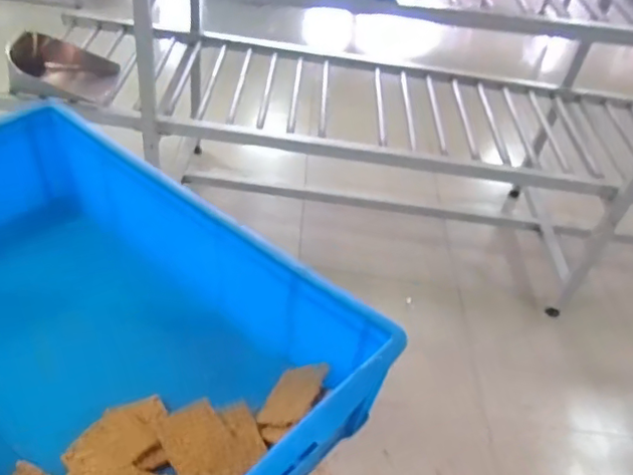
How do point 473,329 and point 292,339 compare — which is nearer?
point 292,339

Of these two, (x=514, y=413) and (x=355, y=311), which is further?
(x=514, y=413)

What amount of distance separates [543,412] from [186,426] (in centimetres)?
149.8

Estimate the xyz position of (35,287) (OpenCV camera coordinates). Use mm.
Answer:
(-402, 72, 795)

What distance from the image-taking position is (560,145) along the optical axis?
6.851 ft

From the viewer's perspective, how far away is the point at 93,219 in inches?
34.51

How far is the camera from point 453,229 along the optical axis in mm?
2586

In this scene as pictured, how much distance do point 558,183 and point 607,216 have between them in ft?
0.670

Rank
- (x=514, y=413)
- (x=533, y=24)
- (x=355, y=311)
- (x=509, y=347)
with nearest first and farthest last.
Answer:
(x=355, y=311)
(x=533, y=24)
(x=514, y=413)
(x=509, y=347)

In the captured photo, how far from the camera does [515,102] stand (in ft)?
7.365

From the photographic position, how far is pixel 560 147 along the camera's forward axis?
6.833ft

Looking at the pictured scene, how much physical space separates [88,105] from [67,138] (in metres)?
1.004

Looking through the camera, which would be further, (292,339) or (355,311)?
(292,339)

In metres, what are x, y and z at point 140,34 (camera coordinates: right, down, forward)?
(-0.472, -0.525, 1.599)

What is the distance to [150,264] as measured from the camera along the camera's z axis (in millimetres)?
830

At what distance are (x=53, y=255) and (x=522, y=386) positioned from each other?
1.530 meters

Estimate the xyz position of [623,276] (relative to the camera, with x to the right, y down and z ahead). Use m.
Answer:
(1.030, 0.150, 2.106)

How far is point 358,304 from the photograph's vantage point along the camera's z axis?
0.606m

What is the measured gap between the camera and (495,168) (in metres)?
1.850

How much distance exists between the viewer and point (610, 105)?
88.22 inches

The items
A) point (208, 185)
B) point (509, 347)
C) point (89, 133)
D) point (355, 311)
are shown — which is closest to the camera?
point (355, 311)

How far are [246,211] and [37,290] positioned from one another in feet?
4.955

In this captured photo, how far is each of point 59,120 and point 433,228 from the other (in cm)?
165.3
